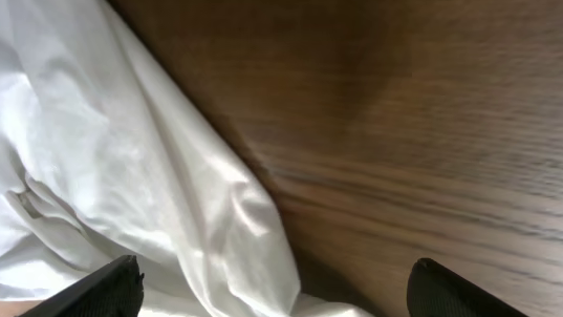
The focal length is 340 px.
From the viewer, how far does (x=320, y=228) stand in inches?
6.46

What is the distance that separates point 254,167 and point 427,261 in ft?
0.30

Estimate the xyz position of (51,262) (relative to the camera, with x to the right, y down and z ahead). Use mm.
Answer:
(-172, 78, 252)

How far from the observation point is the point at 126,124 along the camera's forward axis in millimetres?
177

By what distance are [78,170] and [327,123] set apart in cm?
17.1

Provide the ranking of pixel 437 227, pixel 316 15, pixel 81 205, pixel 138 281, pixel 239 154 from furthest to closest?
pixel 81 205, pixel 239 154, pixel 437 227, pixel 316 15, pixel 138 281

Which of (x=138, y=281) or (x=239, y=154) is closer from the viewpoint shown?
(x=138, y=281)

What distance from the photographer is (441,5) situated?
102mm

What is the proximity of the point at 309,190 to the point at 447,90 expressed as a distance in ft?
0.23

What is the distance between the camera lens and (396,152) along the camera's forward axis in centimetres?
13.0

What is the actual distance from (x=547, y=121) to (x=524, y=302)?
0.08 metres

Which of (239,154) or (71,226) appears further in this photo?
(71,226)

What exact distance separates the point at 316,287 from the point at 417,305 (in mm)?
100

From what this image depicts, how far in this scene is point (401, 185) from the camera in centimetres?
13.6

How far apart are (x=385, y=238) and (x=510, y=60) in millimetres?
85

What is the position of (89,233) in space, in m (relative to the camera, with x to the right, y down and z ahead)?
(-0.144, 0.056, 0.253)

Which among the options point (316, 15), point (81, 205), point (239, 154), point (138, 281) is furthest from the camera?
point (81, 205)

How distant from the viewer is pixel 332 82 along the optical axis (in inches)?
5.00

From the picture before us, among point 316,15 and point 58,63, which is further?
point 58,63

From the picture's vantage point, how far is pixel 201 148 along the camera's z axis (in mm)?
164

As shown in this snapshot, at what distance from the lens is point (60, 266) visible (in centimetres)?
25.0

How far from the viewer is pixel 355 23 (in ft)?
0.37

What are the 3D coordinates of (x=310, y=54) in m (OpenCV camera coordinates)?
(0.011, -0.039, 0.125)
